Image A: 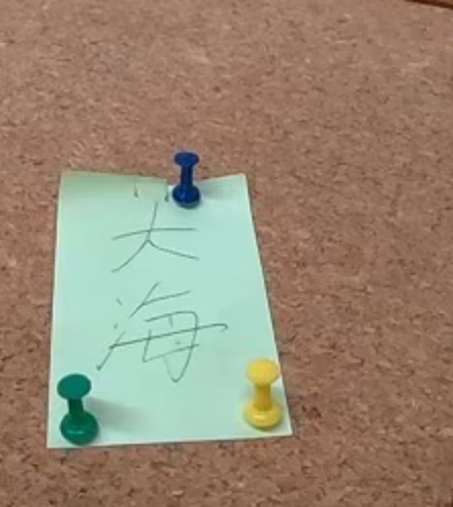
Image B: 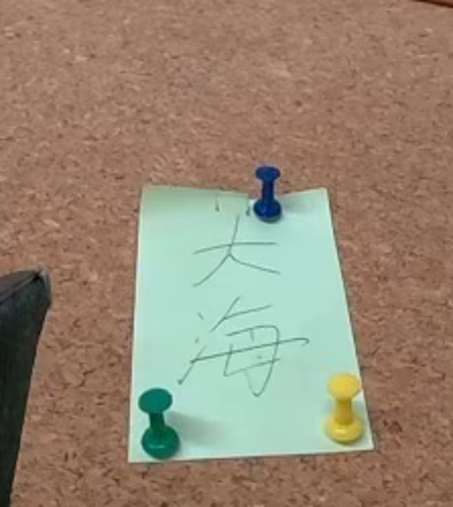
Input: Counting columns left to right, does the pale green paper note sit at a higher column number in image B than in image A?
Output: yes
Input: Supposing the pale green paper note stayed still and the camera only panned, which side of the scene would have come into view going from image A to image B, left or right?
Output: left
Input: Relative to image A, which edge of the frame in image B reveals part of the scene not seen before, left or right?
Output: left
